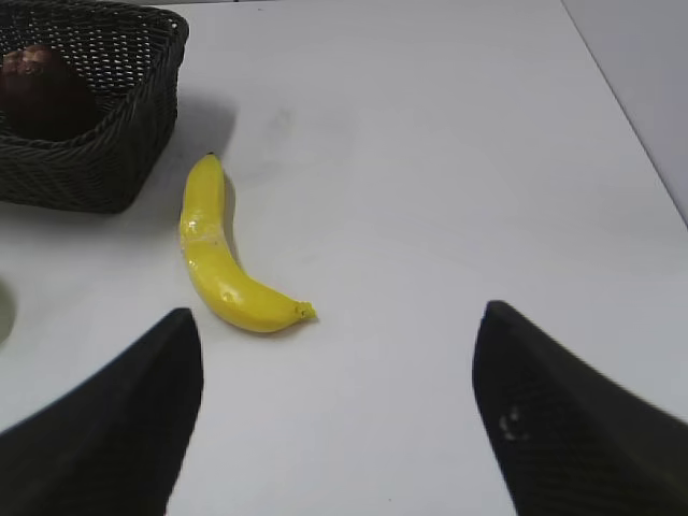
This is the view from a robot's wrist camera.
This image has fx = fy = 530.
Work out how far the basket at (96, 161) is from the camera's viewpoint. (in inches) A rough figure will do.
15 inches
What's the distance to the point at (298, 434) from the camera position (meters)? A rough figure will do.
0.33 meters
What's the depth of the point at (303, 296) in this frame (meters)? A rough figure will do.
0.39 meters
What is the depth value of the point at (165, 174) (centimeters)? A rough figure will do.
47 centimeters
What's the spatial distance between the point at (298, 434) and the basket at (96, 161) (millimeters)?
233 millimeters
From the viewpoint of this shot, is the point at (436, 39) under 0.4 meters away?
no
